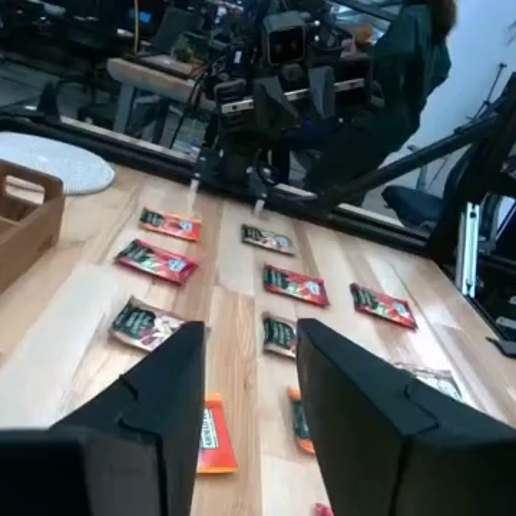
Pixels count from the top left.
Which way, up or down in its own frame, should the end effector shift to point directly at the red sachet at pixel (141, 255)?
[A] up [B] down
B
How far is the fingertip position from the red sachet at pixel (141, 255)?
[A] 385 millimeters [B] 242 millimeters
A
